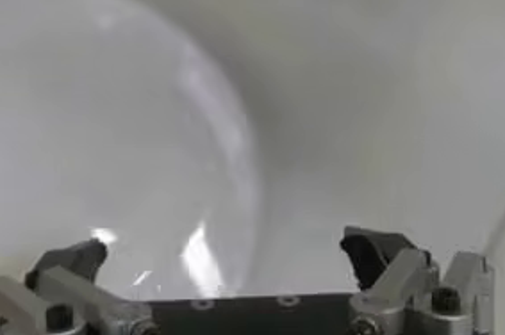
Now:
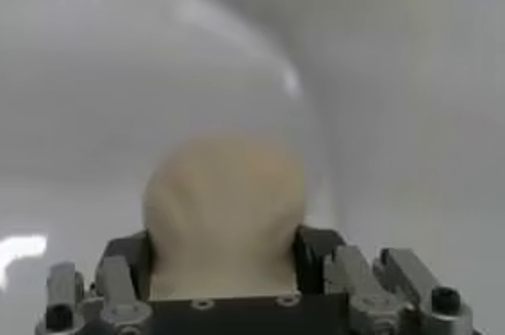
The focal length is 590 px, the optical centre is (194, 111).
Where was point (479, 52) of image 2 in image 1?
[433, 190]
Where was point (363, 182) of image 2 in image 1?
[281, 258]
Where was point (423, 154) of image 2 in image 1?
[345, 256]
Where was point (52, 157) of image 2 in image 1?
[25, 125]
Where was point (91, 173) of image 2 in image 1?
[53, 152]
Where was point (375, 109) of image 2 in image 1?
[321, 201]
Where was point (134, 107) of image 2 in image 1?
[114, 113]
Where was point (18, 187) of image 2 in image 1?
out of view
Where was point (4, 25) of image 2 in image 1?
out of view
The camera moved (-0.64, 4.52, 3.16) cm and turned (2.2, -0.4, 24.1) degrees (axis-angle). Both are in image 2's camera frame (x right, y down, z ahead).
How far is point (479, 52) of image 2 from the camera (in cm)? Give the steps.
In image 1: (433, 190)
Lens distortion: small
Corrected for the turn = (433, 190) rotated by (-2.2, 0.4, -24.1) degrees = (455, 107)
Shift in y = 107 - 52 = 55 px
Pixels from centre = 107 - 111 = -4 px
Depth = (focal length · move down - pixels from centre · move ahead) / shift = (590 · 4.52 - (-4) · 3.16) / 55 = (2666.8 - (-12.64)) / 55 = 2679.44 / 55 = 48.7 cm
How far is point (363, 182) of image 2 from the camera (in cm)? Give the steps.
In image 1: (281, 258)
Lens distortion: small
Corrected for the turn = (281, 258) rotated by (-2.2, 0.4, -24.1) degrees = (344, 232)
Shift in y = 232 - 182 = 50 px
Pixels from centre = 232 - 111 = 121 px
Depth = (focal length · move down - pixels from centre · move ahead) / shift = (590 · 4.52 - 121 · 3.16) / 50 = (2666.8 - 382.36) / 50 = 2284.44 / 50 = 45.7 cm
